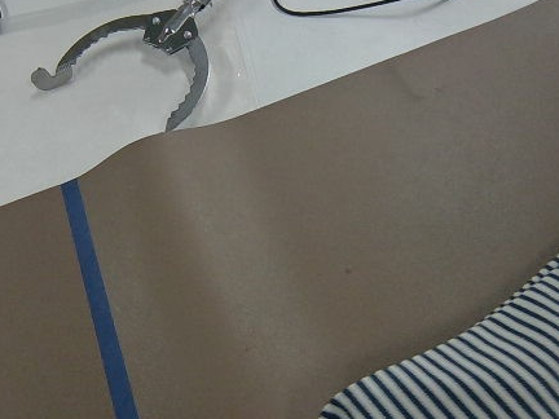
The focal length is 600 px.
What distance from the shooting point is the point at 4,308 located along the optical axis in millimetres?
304

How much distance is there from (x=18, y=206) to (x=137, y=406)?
0.14 m

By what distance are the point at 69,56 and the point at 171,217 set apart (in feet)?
0.90

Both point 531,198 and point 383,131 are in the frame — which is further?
point 383,131

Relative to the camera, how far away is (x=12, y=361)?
0.948 feet

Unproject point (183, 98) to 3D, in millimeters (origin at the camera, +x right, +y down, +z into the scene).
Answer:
(-80, -92, 499)

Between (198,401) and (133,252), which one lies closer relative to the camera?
(198,401)

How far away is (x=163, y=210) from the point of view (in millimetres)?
323

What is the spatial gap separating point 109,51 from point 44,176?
136 mm

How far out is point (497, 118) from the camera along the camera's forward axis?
33.1 cm

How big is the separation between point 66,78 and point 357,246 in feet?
1.11

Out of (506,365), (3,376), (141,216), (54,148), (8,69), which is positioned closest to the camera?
(506,365)

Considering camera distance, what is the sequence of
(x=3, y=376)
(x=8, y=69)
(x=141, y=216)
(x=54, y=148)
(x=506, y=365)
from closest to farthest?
(x=506, y=365)
(x=3, y=376)
(x=141, y=216)
(x=54, y=148)
(x=8, y=69)

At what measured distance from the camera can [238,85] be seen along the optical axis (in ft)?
1.65

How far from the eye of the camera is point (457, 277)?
0.944 feet

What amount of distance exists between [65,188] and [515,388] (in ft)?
0.82

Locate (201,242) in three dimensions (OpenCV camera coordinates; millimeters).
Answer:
(-41, 17, 311)

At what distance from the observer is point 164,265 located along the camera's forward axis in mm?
307

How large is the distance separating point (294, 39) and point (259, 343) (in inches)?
12.83

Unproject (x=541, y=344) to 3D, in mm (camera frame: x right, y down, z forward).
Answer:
(110, 57, 255)

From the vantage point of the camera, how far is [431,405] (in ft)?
0.81

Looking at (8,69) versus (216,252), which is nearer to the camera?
(216,252)

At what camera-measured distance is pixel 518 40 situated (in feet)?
1.17
